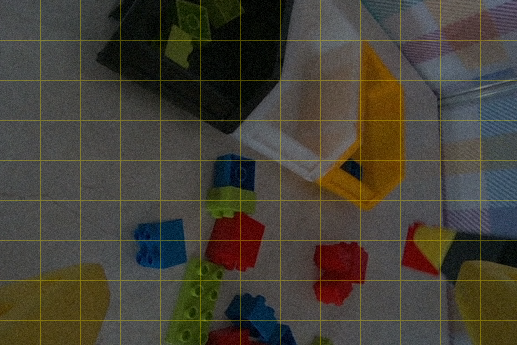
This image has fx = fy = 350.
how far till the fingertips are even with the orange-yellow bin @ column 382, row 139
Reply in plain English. The remaining forward travel before the fingers are even with the orange-yellow bin @ column 382, row 139 is 370 millimeters.
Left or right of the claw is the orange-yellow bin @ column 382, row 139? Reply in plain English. The lateral correction needed for the orange-yellow bin @ column 382, row 139 is to the right.
